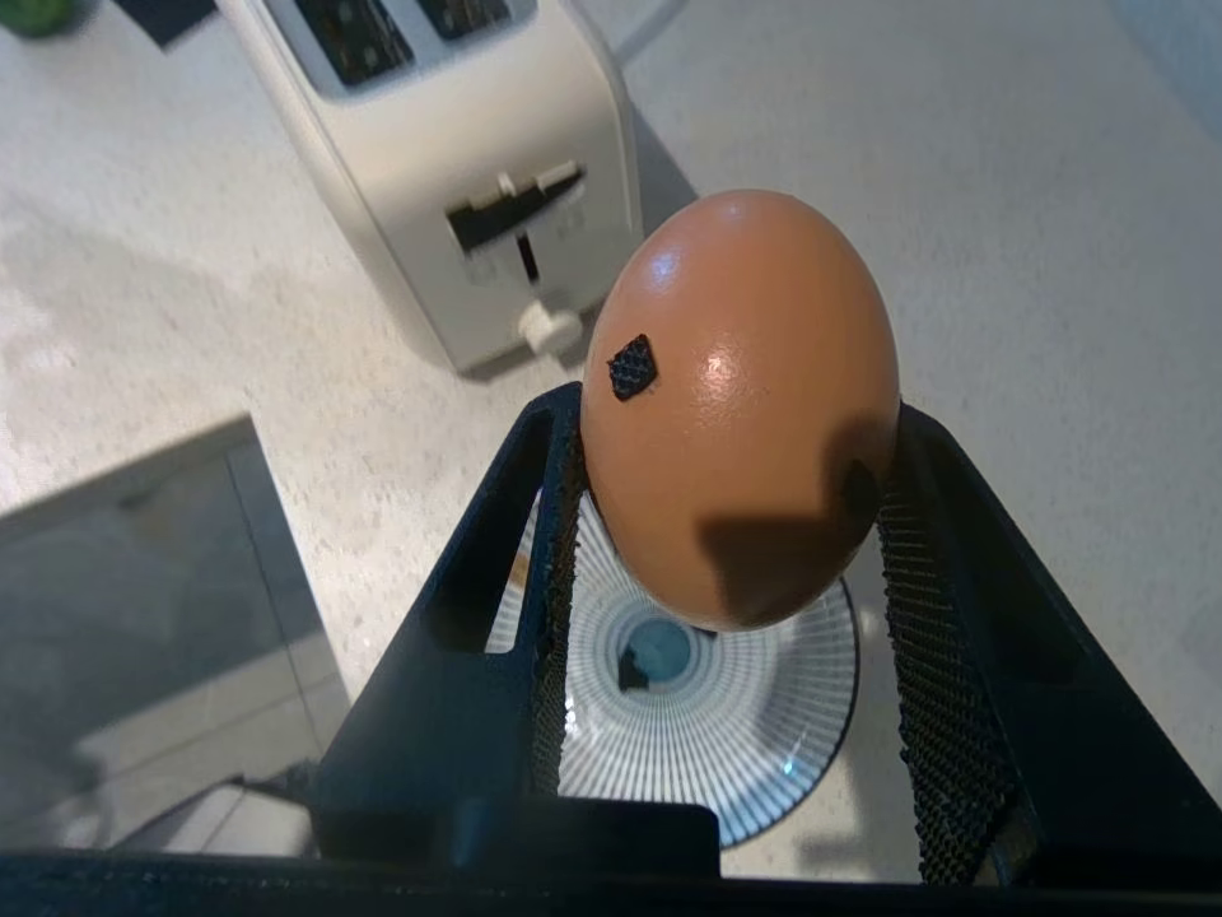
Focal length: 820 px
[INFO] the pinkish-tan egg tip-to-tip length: 0.057 m
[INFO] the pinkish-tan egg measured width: 0.040 m
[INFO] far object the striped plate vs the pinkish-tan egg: The striped plate
